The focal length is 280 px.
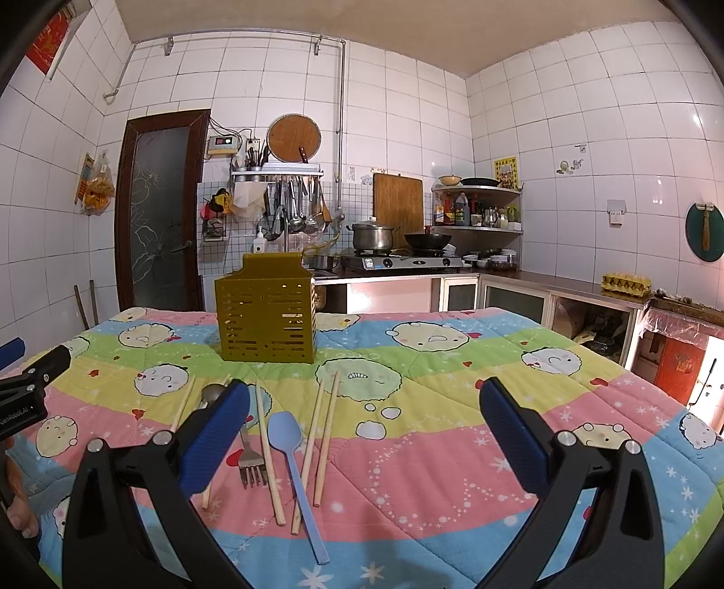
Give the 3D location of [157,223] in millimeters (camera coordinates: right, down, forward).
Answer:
(-1301, -467, 1368)

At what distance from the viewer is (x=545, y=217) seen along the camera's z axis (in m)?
1.684

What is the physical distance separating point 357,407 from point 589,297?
1.333 metres

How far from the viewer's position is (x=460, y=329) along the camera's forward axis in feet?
1.701

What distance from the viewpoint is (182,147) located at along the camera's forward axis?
132.8 centimetres

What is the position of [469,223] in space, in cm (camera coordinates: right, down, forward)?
(83.4, -57.8, 202.3)

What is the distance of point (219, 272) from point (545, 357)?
1721 mm

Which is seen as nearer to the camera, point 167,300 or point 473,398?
point 473,398

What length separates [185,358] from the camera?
0.386m

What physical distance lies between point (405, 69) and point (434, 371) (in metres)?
2.553

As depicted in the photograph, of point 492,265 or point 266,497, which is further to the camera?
point 492,265

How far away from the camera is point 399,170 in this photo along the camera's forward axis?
196.4 centimetres

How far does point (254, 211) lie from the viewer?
1504 mm

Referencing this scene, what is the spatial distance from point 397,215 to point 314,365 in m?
1.769

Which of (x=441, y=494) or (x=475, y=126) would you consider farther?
(x=475, y=126)

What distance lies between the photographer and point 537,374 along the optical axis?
1.025 ft

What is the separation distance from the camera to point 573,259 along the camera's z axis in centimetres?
151.9
